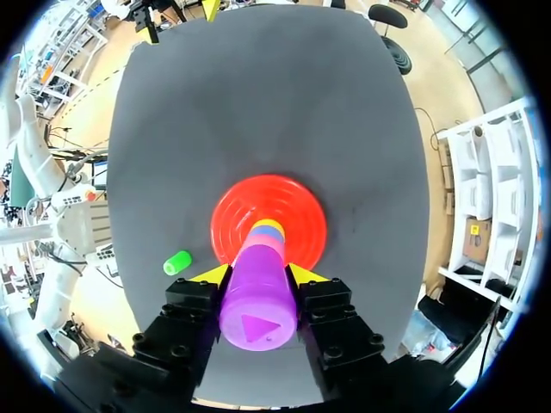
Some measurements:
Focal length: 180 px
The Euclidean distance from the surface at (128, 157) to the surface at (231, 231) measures 10.7 in.
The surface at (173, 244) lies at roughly 11.3 in from the camera.
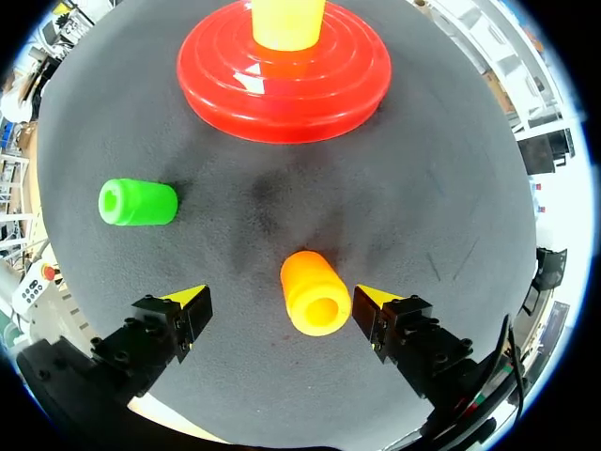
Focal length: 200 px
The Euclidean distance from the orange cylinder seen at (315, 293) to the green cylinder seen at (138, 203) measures 3.8 in.
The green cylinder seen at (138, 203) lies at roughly 3.2 in from the camera.
